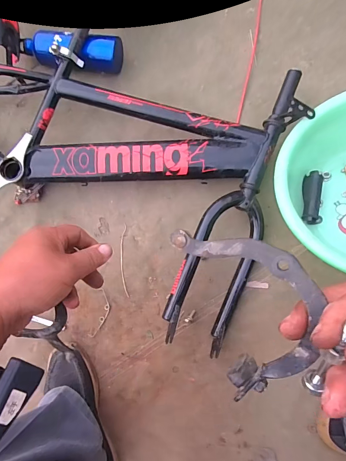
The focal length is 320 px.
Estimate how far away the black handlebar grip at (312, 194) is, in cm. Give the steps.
Opposite edges: (313, 170), (310, 224)
True size ≈ 10.5 cm
Apparent size = √((313 - 310)² + (224 - 170)²) = 54 px
Distance = focal length × true size / apparent size = 320 × 10.5 / 54 = 62.2 cm
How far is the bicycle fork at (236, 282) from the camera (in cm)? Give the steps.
Opposite edges: (229, 192), (169, 343)
True size ≈ 30.9 cm
Apparent size = √((229 - 169)² + (343 - 192)²) = 162 px
Distance = focal length × true size / apparent size = 320 × 30.9 / 162 = 61.0 cm
